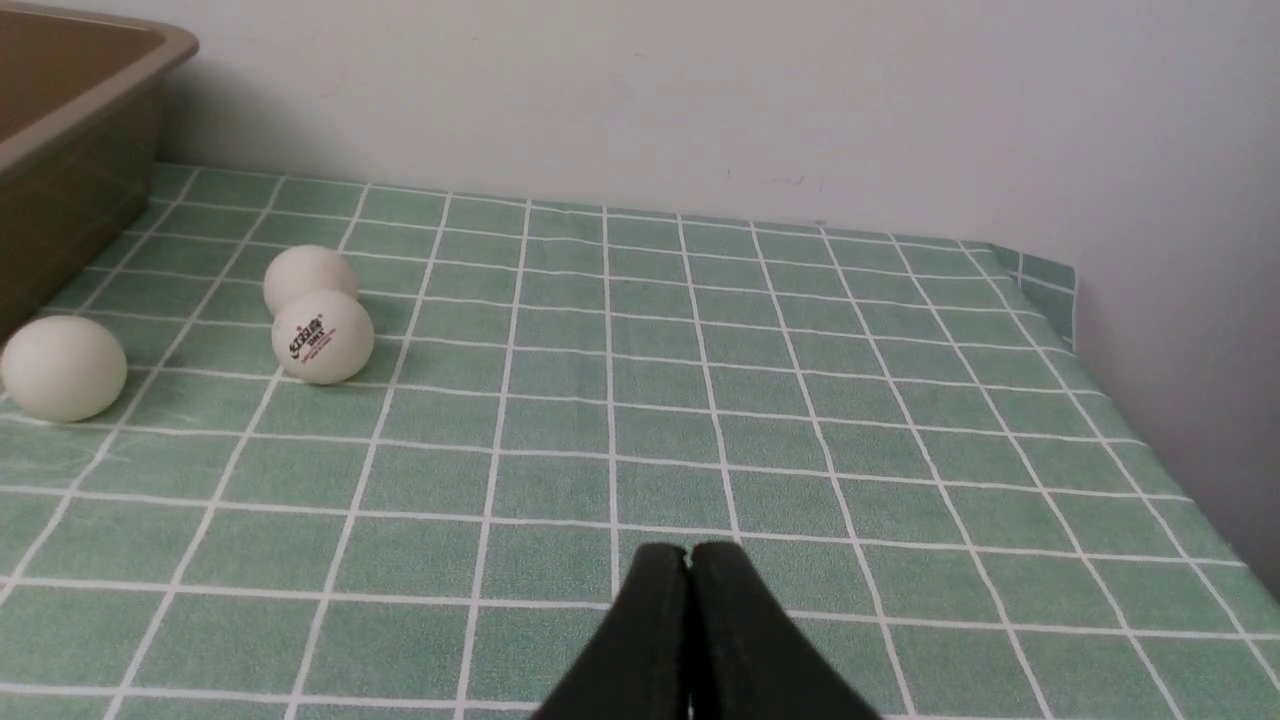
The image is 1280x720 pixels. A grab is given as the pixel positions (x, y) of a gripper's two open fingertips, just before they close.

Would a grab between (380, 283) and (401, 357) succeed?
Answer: No

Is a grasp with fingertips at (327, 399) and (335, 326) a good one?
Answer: Yes

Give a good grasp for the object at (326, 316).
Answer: [[223, 364], [421, 359]]

